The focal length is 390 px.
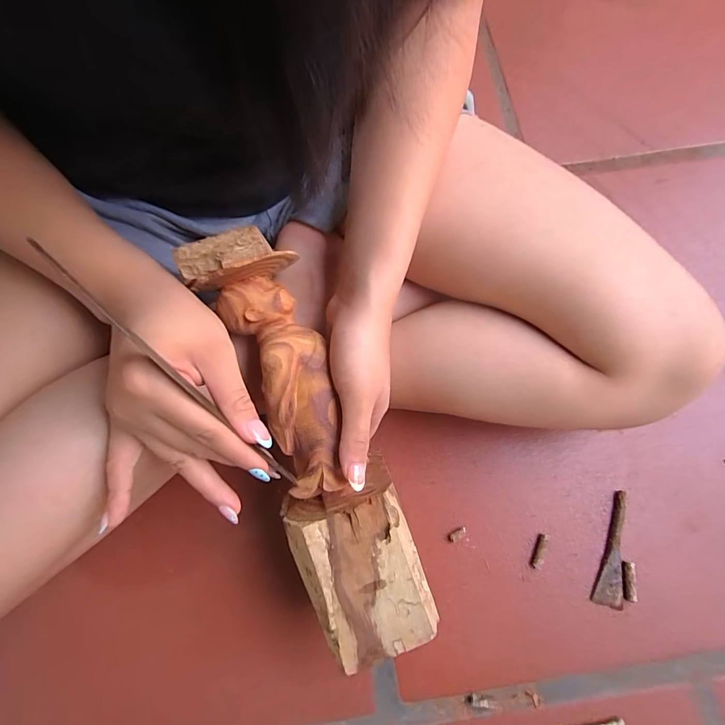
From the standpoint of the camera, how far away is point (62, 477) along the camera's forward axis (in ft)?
0.75

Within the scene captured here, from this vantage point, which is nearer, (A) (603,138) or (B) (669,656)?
(B) (669,656)

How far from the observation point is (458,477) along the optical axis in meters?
0.38

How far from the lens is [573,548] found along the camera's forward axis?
0.36 metres

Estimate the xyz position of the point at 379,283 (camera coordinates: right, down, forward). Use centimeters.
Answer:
(1.2, -5.3, 25.8)

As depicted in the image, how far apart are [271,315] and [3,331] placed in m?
0.17

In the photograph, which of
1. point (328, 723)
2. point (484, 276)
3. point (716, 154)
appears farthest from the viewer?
point (716, 154)

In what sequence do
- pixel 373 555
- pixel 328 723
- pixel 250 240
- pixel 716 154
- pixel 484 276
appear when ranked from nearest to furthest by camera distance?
pixel 250 240, pixel 373 555, pixel 484 276, pixel 328 723, pixel 716 154

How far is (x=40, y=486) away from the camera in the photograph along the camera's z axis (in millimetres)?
224

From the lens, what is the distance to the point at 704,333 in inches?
10.51

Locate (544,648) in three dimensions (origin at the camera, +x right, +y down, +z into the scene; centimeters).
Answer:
(15.8, 24.9, 33.9)

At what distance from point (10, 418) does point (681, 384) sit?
438 mm

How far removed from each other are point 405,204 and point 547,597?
1.165 ft

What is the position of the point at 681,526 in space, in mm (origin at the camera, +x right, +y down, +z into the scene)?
(297, 153, 363)

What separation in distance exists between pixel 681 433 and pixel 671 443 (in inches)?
0.66

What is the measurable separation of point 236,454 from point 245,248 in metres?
0.12

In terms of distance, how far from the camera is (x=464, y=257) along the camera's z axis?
0.964 feet

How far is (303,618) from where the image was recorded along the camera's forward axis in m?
0.35

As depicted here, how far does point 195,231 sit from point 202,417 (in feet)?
0.59

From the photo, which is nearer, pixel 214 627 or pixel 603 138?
pixel 214 627

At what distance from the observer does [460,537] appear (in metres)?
0.36

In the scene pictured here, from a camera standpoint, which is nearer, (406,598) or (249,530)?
(406,598)

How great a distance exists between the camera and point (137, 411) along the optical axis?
20.8 centimetres
